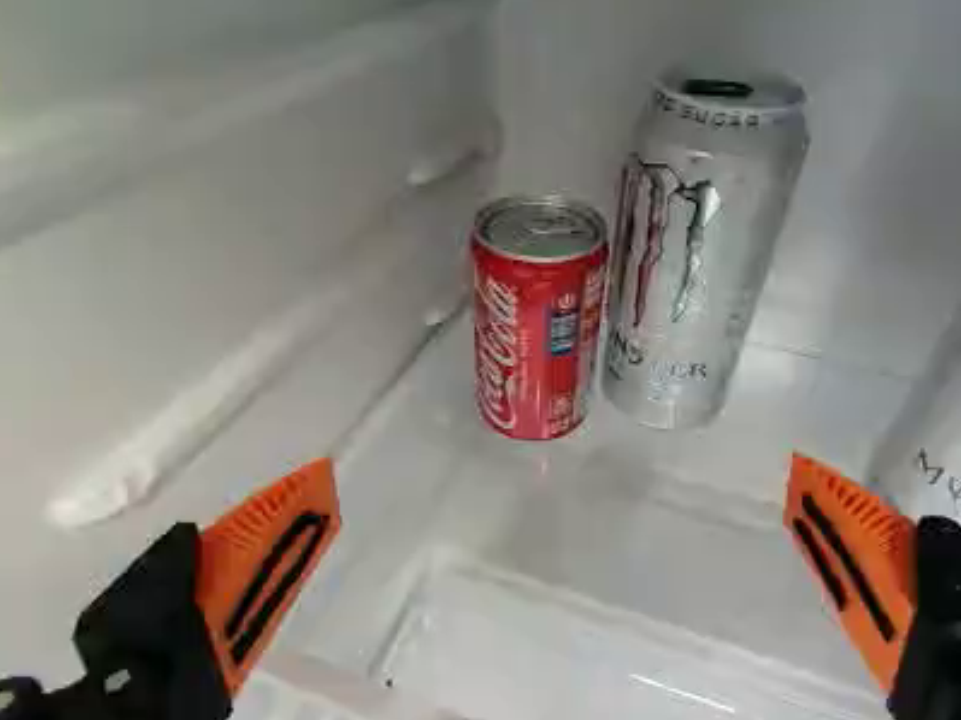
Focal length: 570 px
would the red can seen at 538,323 be more than 4.7 in across
No
How long would a straight line from the shelf seen at 557,634 to the silver can seen at 709,254 be? Report lengths in inches.
~10.7 in
camera to the red can seen at 538,323 distance pls
Report lengths in inches.
~8.7 in
How long is the red can seen at 538,323 physically? Report lengths in inches.
~4.2 in
Range to the silver can seen at 709,254? Report lengths in inches.
~8.6 in
